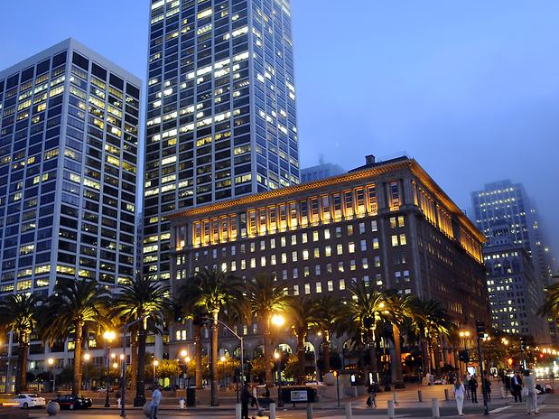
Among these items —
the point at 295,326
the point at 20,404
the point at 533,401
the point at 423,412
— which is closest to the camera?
the point at 533,401

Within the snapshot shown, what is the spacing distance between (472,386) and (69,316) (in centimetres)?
4507

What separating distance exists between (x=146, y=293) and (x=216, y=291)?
862 cm

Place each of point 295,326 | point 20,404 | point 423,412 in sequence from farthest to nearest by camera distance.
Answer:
point 295,326
point 20,404
point 423,412

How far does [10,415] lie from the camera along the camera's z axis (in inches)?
1583

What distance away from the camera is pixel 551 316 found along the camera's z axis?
71985 millimetres

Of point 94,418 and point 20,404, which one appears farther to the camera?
point 20,404

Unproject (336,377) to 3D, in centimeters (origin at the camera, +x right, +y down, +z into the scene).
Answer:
(560, 1651, 5581)

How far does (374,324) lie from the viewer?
2846 inches

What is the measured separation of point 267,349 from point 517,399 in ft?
90.8

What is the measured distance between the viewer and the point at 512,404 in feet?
134

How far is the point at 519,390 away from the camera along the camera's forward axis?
43.4 meters

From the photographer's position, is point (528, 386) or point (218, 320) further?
point (218, 320)

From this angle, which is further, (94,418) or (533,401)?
(94,418)

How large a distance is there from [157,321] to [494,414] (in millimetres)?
41939

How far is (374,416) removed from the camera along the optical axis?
3515 cm

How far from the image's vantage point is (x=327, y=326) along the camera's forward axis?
7859 centimetres

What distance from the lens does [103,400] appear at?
74699 mm

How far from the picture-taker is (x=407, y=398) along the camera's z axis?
55691 mm

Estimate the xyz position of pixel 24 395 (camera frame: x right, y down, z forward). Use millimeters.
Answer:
(-26394, 19344, 58720)

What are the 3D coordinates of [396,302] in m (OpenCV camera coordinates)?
(16.45, 13.13, 79.47)

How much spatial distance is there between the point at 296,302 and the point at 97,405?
88.7 feet

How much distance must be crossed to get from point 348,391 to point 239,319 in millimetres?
14849
